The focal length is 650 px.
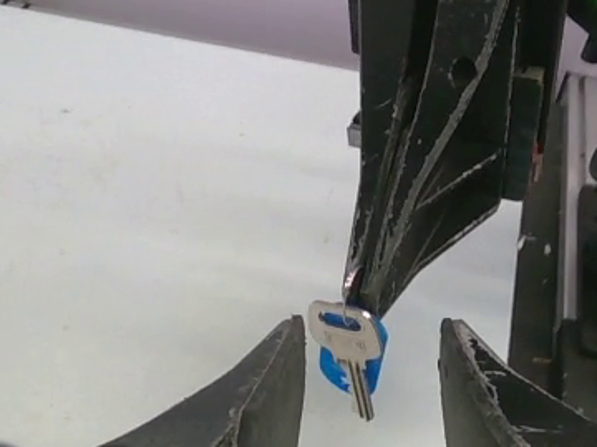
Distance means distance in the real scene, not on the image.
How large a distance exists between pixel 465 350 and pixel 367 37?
125 mm

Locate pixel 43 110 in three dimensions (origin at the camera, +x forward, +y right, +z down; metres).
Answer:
(0.690, -0.253, -0.113)

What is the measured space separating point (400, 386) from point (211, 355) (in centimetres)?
13.8

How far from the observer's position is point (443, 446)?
1.378 ft

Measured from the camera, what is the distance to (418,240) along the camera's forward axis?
0.217m

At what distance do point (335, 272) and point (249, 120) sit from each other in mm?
221

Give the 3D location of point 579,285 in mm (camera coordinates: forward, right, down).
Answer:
(512, 233, 51)

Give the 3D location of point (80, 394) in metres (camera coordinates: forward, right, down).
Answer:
(0.455, -0.147, 0.117)

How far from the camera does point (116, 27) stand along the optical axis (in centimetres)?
81.1

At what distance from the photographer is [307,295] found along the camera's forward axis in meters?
0.514

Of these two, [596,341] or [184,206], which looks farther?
[184,206]

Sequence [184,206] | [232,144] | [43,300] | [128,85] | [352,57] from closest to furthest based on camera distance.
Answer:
1. [43,300]
2. [184,206]
3. [232,144]
4. [128,85]
5. [352,57]

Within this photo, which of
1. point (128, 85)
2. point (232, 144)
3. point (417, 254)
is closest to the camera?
point (417, 254)

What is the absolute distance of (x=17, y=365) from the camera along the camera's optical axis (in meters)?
0.473

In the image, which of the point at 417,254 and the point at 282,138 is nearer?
the point at 417,254

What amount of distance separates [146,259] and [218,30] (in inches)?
16.39

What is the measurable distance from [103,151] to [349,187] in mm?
235

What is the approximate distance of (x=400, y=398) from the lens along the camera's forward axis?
1.463ft

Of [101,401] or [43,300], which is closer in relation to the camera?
[101,401]

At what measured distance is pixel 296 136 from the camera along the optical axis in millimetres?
660

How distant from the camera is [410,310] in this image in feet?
1.655

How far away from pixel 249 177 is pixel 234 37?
310 millimetres

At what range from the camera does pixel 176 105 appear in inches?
27.41
